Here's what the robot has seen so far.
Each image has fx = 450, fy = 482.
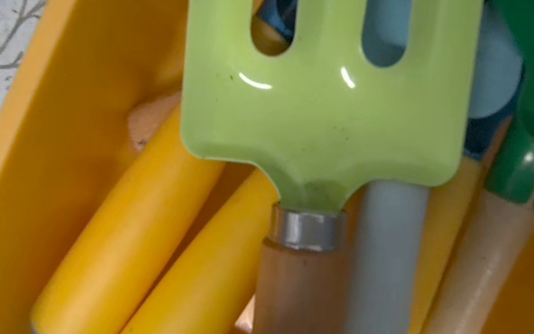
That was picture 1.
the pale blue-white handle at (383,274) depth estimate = 118 mm
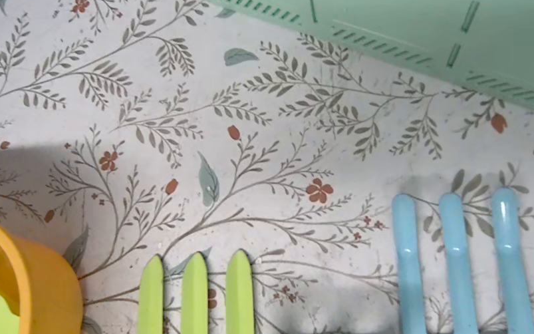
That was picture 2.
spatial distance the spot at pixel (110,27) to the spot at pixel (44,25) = 54 mm
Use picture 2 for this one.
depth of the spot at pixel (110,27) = 327 mm
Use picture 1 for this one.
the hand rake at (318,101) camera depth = 107 mm
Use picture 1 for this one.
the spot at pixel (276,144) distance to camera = 108 mm
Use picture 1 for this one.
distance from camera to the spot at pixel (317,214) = 103 mm
